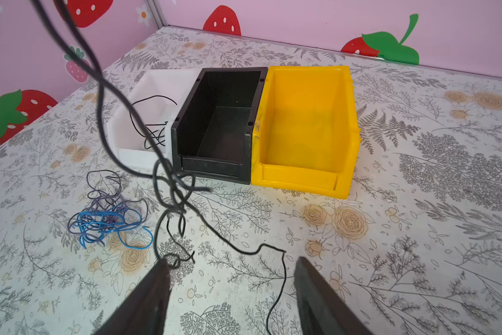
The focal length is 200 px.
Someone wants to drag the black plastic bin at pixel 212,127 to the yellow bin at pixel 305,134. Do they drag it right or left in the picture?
Right.
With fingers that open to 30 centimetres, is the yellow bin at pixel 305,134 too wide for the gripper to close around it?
No.
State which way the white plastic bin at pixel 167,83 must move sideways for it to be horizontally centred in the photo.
Right.
